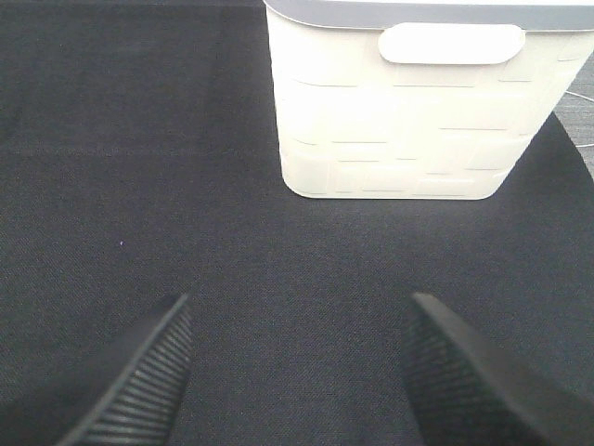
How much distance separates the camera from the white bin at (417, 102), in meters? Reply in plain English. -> The white bin at (417, 102) sits 0.347 m from the camera.
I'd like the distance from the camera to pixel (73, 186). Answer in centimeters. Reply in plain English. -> The camera is separated from pixel (73, 186) by 45.4 cm.
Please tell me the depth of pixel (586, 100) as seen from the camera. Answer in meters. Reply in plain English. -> The distance from the camera to pixel (586, 100) is 0.552 m.
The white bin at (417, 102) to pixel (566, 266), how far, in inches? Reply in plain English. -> Measured point to point, the white bin at (417, 102) and pixel (566, 266) are 8.0 in apart.
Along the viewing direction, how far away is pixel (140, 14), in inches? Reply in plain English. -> Looking through the camera, pixel (140, 14) is about 25.3 in away.
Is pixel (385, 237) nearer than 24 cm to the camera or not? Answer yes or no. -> No.
